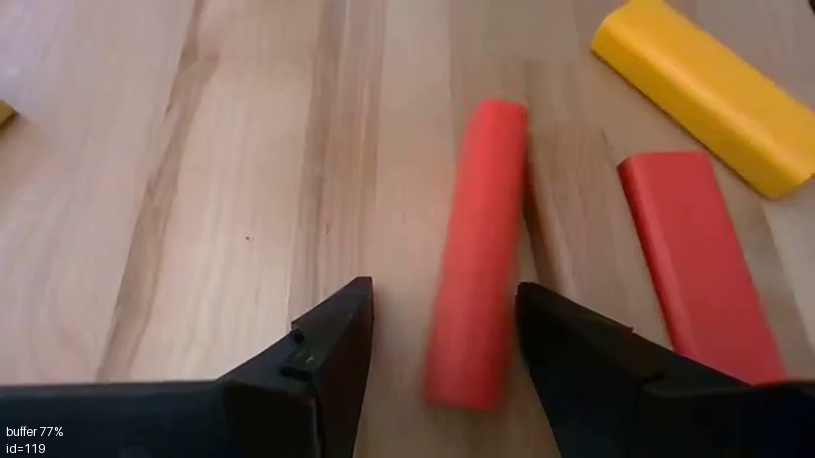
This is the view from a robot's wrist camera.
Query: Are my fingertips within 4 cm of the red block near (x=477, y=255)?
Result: Yes
